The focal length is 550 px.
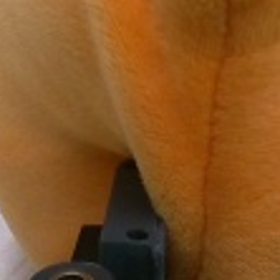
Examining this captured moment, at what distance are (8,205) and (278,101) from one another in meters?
0.070

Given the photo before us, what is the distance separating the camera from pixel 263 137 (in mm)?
74

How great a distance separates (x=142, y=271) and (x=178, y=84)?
0.086 feet

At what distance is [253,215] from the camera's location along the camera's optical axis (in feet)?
0.254

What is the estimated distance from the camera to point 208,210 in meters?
0.080

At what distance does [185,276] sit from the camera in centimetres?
8.4

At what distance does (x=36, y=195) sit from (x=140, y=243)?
4.1cm

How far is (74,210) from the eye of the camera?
108mm

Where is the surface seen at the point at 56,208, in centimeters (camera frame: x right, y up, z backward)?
(-1.6, -1.4, -11.0)

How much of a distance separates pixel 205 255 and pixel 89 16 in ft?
0.127

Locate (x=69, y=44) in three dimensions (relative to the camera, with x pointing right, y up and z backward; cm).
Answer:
(-1.0, 1.4, -8.1)

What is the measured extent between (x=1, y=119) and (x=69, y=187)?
18 mm

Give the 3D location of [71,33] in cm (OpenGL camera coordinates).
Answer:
(-1.0, 1.5, -8.0)

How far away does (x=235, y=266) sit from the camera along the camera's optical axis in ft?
0.265

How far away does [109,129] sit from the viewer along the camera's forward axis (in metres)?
0.089

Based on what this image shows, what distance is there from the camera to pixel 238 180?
7.7 centimetres

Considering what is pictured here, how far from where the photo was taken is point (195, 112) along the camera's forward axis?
75 mm
